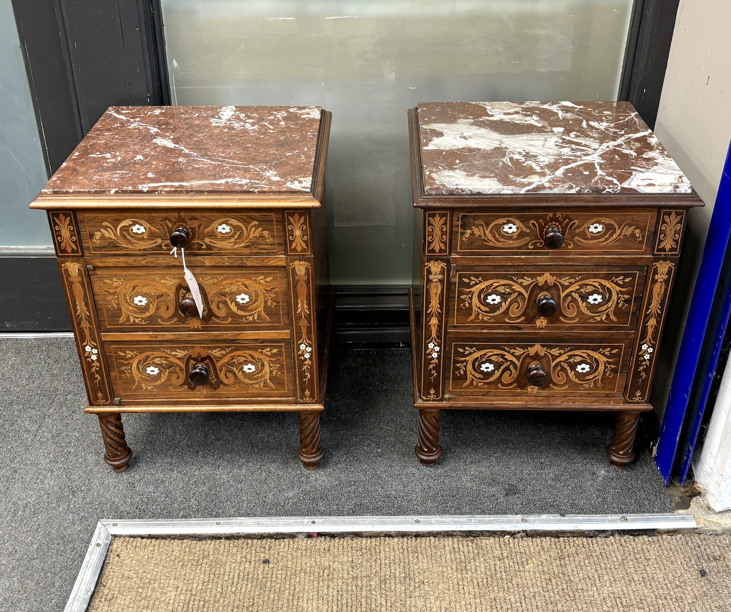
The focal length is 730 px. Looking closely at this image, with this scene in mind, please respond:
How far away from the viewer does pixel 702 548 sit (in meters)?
1.67

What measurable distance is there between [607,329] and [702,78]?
0.63 metres

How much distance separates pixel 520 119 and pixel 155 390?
111cm

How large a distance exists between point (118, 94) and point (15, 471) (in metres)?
1.04

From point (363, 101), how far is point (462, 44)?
314 mm

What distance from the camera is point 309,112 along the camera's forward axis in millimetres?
1856

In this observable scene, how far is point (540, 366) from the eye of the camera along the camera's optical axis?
1.70 meters

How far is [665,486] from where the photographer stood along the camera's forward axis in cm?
182

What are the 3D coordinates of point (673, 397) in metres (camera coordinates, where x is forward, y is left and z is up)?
(1.78, -0.75, -0.22)

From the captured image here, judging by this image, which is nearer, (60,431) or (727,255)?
(727,255)

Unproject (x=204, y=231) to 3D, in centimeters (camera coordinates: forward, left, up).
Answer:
(153, 34, 16)

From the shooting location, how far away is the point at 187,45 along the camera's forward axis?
79.3 inches

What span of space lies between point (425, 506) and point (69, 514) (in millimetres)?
867

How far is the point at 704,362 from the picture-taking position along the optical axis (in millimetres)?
1677

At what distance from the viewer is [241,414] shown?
208 centimetres

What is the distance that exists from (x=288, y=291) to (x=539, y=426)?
86 cm

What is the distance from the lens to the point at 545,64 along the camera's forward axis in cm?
204

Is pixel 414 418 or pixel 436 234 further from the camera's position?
pixel 414 418

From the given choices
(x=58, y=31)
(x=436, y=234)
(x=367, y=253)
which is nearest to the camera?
(x=436, y=234)

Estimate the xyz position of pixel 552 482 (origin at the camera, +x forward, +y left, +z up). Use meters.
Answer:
(1.84, -0.47, -0.45)

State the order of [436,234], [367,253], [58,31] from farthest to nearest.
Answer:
[367,253]
[58,31]
[436,234]

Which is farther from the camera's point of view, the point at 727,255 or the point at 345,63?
the point at 345,63

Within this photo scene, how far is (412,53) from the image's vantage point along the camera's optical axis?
6.64 ft
